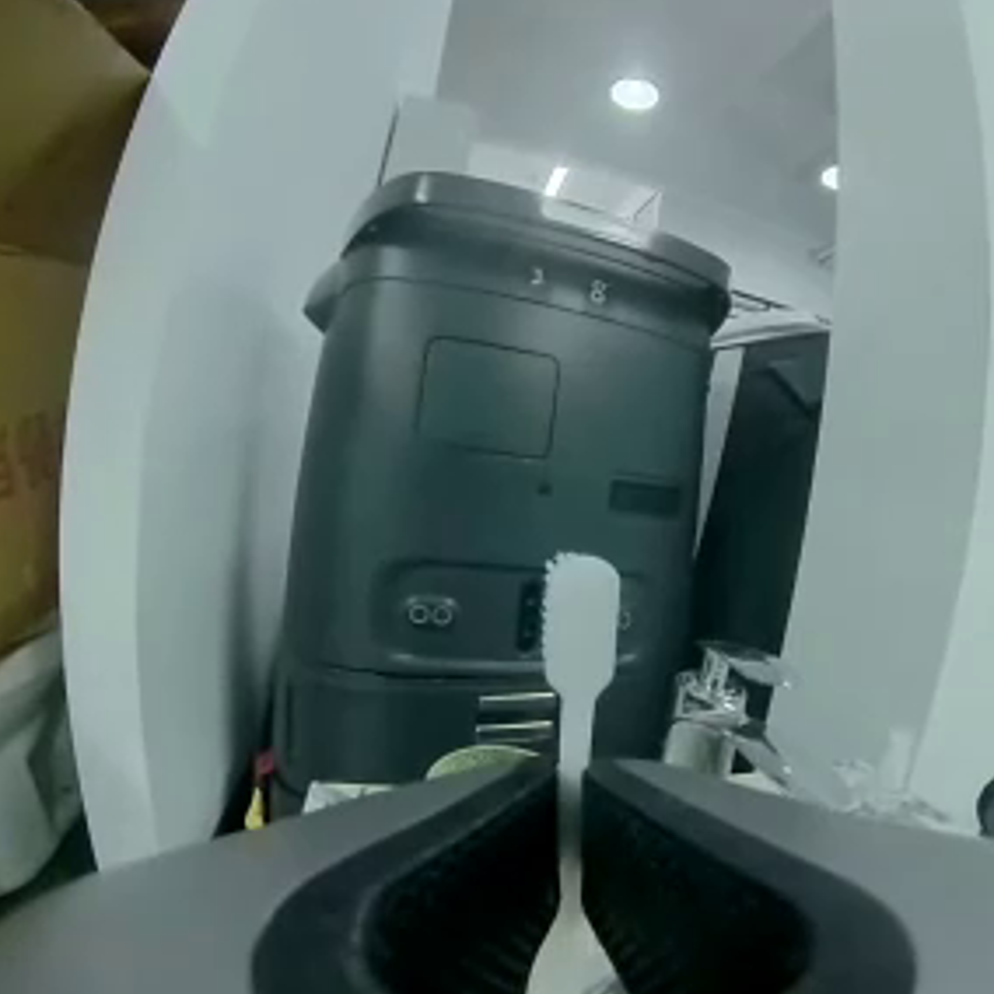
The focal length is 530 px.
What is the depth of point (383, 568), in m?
0.562
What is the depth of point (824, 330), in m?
0.809
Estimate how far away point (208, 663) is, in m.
0.646
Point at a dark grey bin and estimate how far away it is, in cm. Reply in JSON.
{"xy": [481, 502], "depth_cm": 58.3}
